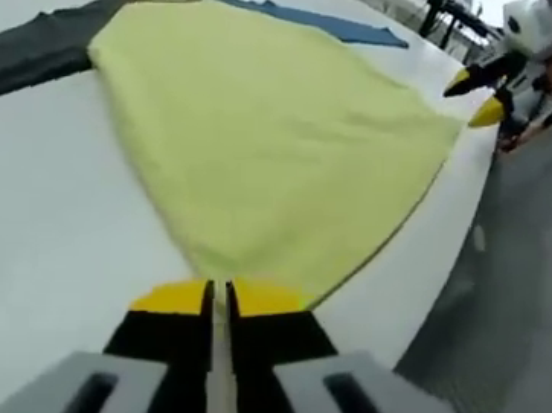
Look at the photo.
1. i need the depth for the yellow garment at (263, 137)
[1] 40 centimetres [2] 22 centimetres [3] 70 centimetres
[2]
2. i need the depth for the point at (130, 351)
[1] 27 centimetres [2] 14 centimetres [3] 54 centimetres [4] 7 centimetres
[4]
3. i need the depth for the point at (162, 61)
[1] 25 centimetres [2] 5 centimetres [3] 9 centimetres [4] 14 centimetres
[1]
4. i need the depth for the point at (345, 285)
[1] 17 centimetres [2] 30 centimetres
[1]
